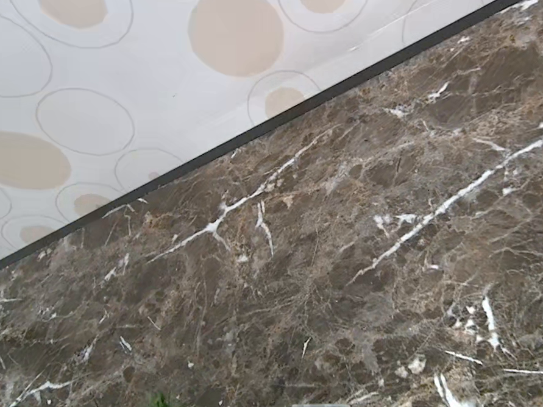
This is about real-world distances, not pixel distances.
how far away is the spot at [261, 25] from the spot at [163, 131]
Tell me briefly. My estimate is 0.198 m.
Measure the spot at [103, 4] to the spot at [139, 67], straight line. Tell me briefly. Roughly 0.072 m.
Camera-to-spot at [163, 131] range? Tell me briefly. 0.594 m, roughly.
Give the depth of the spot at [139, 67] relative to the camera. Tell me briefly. 0.516 m or so.
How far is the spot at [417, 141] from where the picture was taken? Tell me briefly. Maybe 0.417 m.
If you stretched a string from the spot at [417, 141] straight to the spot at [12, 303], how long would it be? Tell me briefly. Around 0.607 m.
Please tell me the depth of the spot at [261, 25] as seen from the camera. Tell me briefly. It's about 0.483 m away.
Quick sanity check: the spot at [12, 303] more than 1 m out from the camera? No.
